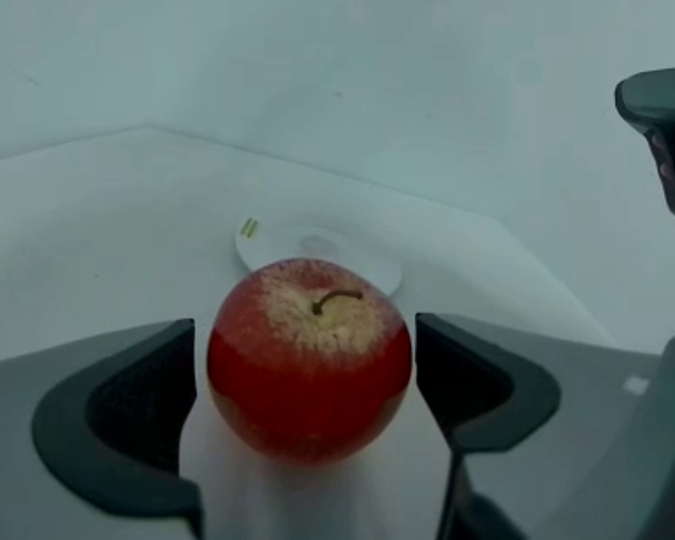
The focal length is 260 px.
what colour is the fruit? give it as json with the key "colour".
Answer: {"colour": "red"}
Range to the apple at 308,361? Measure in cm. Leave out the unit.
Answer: 6.5
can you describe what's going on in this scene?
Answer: a red apple with a short curved stem sits between the two dark jaws of a gripper. behind it there's a flat white round object, partly hidden by the apple, on a pale surface. the background is a plain, light bluish-grey.
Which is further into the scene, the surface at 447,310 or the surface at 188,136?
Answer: surface at 188,136
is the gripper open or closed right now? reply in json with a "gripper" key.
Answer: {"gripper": "open"}
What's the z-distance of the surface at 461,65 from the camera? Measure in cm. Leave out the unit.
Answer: 37.5
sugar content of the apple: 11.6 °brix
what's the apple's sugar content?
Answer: 11.6 °brix
